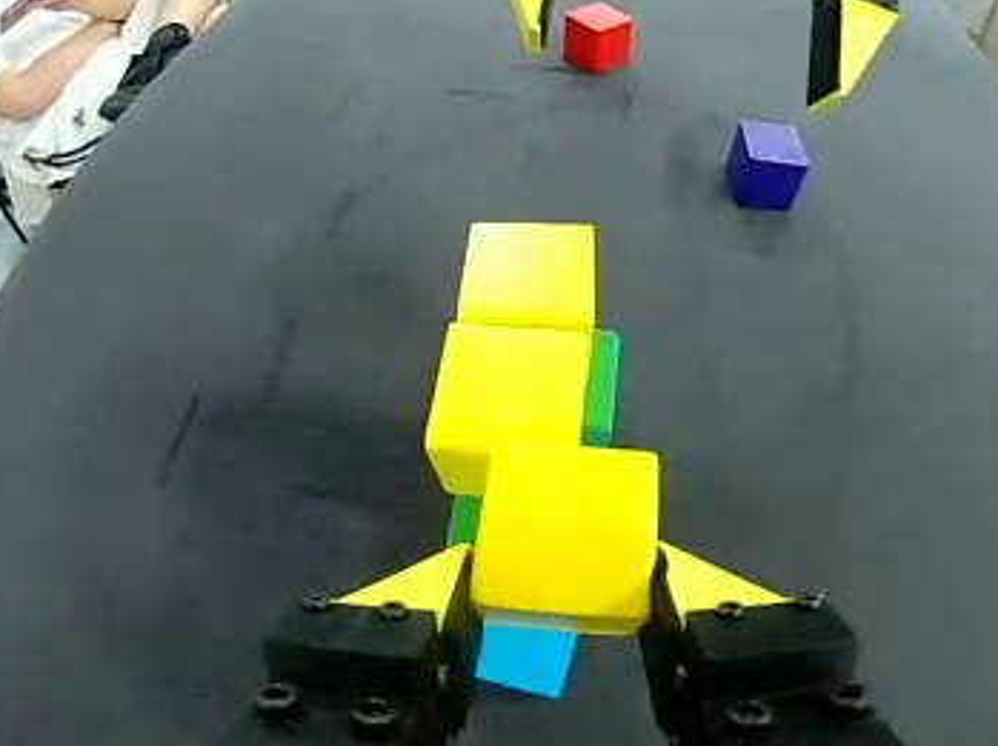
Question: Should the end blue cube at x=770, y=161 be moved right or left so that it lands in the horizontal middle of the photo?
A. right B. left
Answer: B

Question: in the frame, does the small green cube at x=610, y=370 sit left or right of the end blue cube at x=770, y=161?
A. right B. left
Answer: B

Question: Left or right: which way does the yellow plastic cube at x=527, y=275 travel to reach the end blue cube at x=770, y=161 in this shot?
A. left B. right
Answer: B

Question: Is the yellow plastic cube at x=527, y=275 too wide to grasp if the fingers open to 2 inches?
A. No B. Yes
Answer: A

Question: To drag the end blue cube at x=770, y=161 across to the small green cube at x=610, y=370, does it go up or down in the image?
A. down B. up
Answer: A

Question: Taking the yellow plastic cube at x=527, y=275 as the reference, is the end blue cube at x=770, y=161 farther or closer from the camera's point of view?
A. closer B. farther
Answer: B

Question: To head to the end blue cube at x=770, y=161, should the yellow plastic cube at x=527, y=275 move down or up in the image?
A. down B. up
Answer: B

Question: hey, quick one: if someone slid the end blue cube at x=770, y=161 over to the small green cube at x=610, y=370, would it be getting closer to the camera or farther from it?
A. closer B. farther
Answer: A

